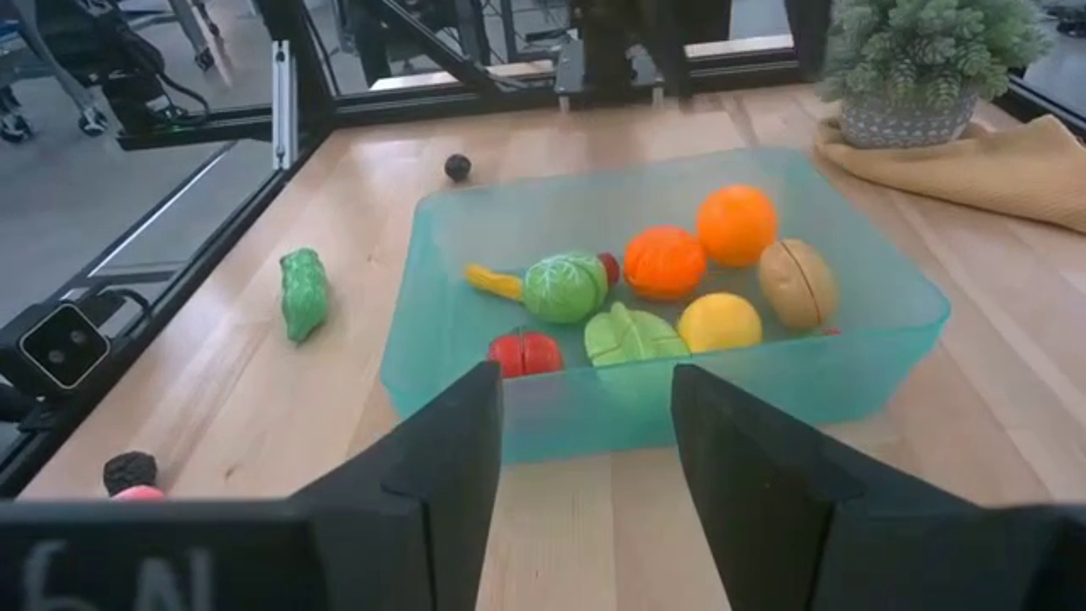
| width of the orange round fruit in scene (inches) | 2 |
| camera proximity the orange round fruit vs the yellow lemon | yellow lemon |
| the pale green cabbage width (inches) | 2 |
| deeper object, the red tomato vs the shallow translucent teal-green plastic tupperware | red tomato |
